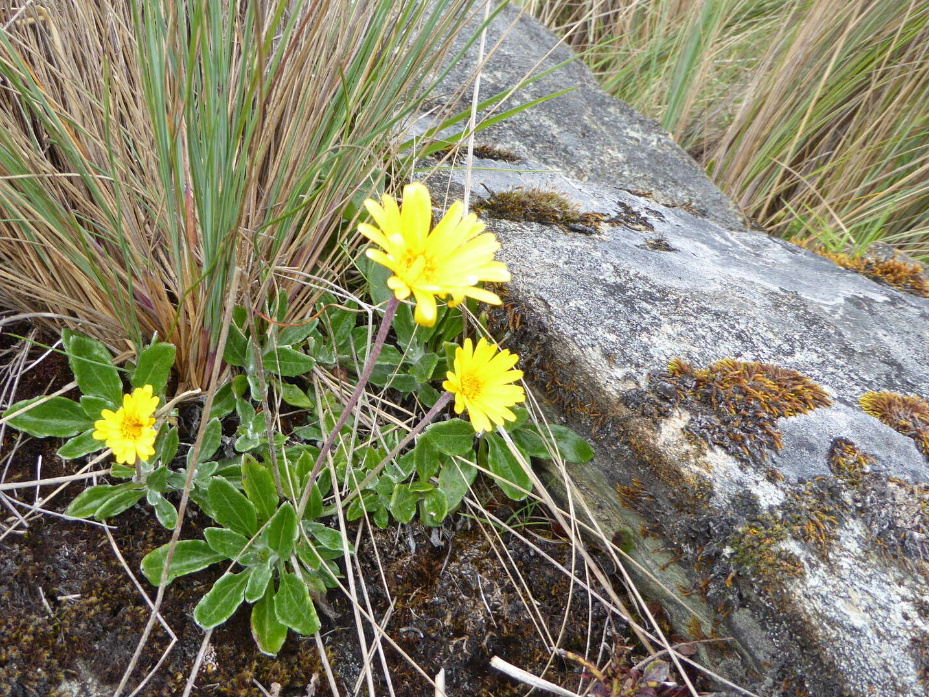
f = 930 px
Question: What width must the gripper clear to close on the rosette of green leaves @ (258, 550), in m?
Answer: 0.090 metres.

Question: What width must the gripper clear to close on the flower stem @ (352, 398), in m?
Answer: 0.003 metres.

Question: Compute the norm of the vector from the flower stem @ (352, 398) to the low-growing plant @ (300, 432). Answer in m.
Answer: 0.127 metres.

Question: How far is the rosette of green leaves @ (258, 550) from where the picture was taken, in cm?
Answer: 41.8 centimetres.

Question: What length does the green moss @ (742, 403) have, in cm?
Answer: 8.5 centimetres.

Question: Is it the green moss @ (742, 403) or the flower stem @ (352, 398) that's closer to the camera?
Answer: The flower stem.

